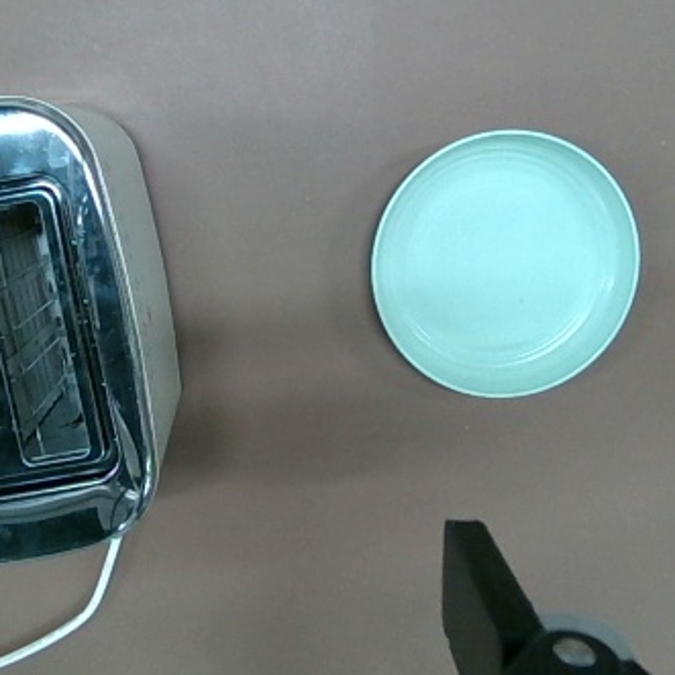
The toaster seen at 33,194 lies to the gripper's left.
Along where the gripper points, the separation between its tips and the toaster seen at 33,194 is 0.244 meters.
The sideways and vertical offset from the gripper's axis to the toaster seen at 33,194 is 0.107 meters to the left and 0.064 meters up.
